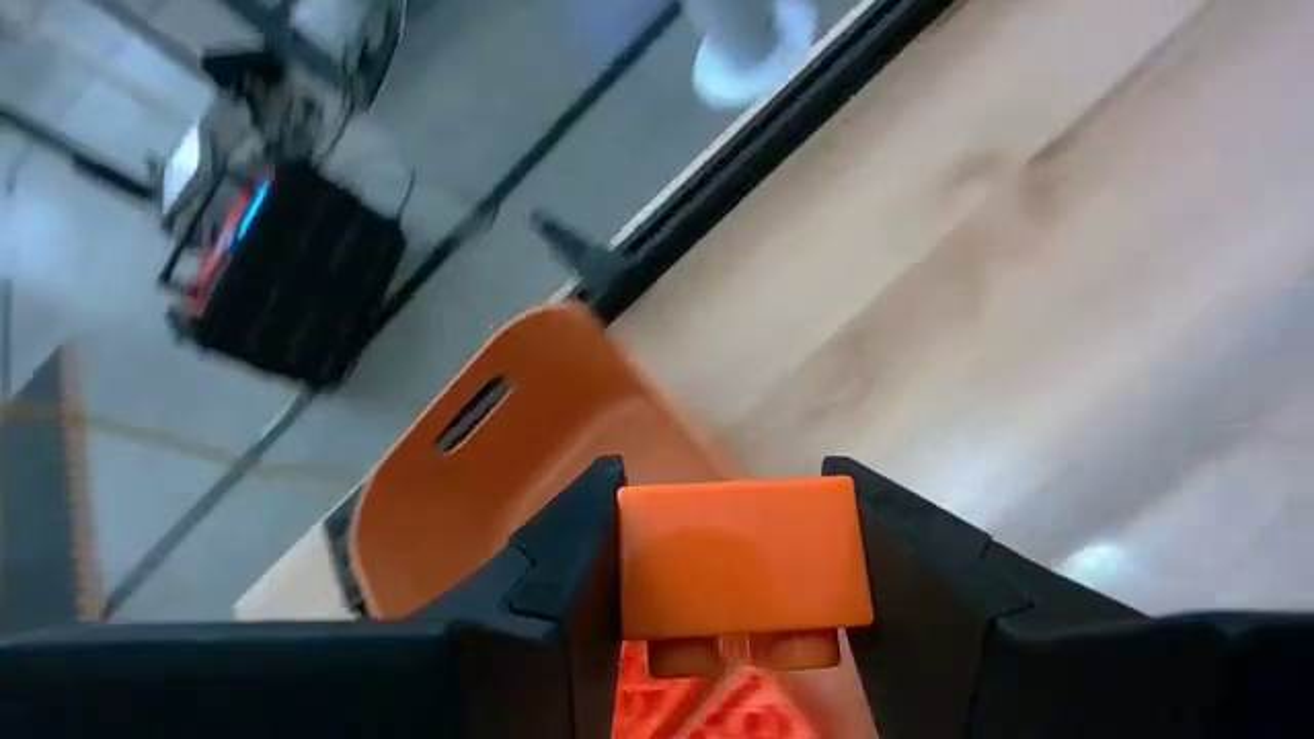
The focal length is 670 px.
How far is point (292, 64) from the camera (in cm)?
257.5
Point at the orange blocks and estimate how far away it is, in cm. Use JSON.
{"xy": [744, 561], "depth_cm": 8.4}
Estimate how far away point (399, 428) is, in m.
1.68
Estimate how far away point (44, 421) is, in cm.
269.1
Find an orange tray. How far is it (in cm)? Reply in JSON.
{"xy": [483, 462], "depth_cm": 31.7}
